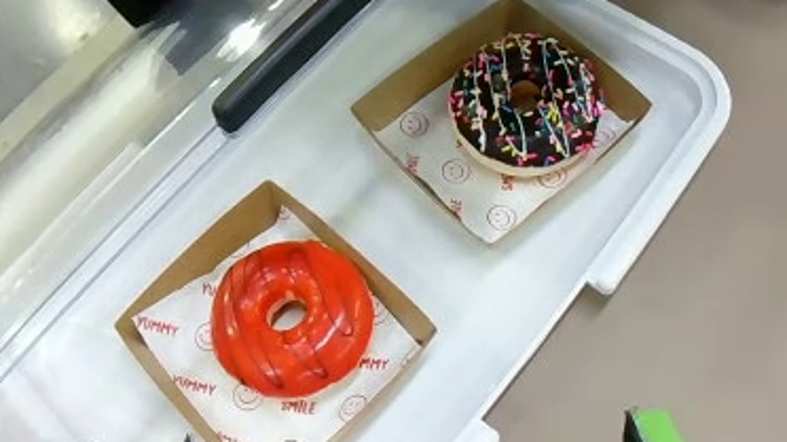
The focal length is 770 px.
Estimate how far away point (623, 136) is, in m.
0.453
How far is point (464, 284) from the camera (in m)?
0.440
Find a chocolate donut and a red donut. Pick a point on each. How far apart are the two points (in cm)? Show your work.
Chocolate donut: pixel (525, 102), depth ~ 45.5 cm
Red donut: pixel (290, 362), depth ~ 39.8 cm
Difference across the image ~ 19.8 cm
Depth difference = 45.5 - 39.8 = 5.7 cm
Total distance = sqrt(difference across the image**2 + depth difference**2) = sqrt(19.8**2 + 5.7**2) = 20.6 cm
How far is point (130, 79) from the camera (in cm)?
31.4
